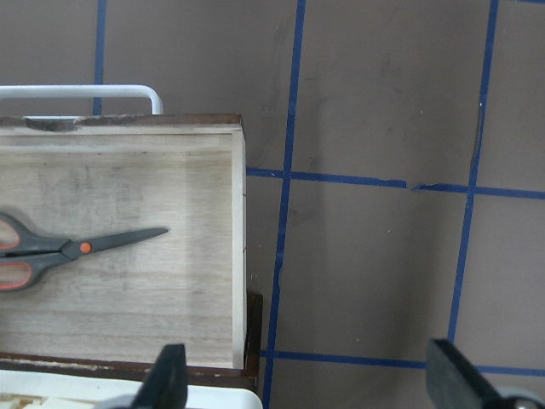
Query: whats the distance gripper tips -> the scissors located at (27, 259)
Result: Roughly 324 millimetres.
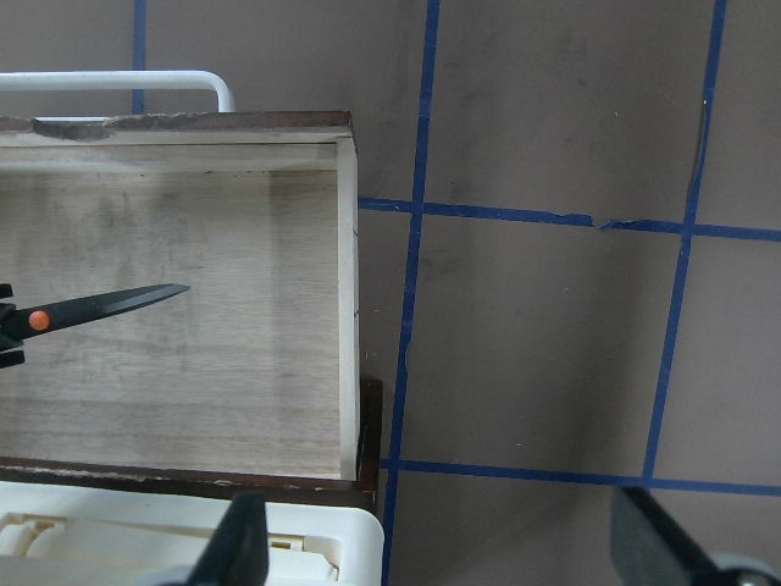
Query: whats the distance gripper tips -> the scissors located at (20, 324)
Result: Roughly 276 millimetres.
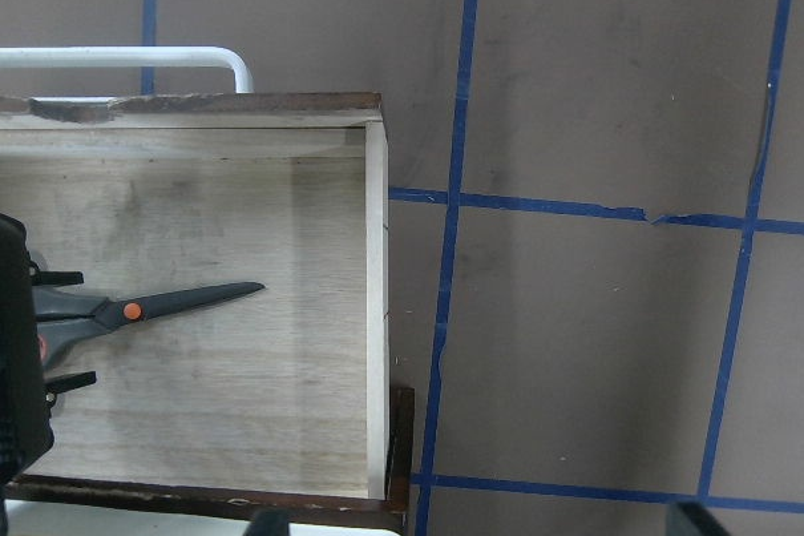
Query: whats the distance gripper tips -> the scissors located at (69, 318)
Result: Roughly 309 millimetres.
